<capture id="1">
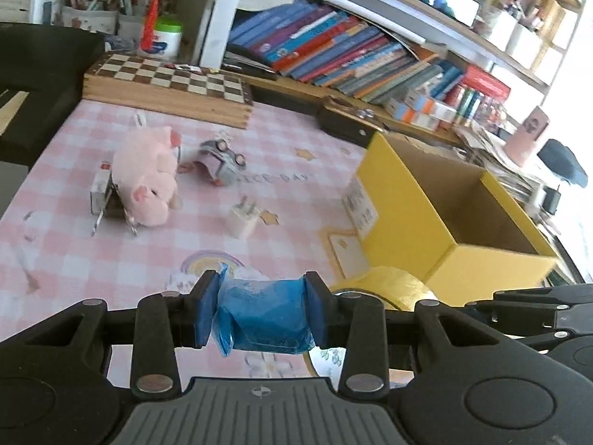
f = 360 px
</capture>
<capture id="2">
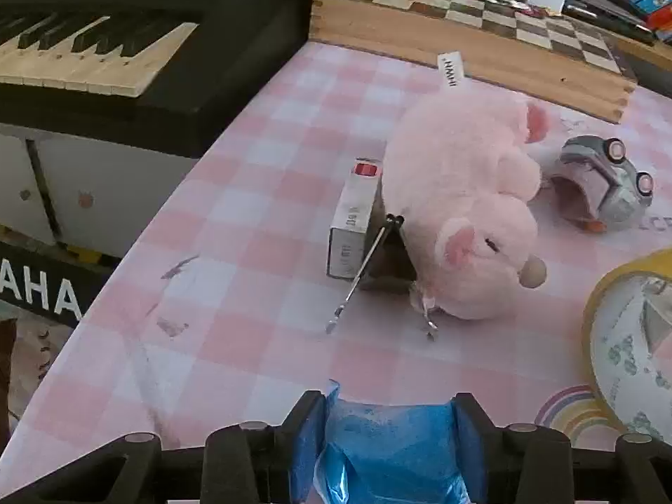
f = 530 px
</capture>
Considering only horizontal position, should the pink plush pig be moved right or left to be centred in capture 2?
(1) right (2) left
2
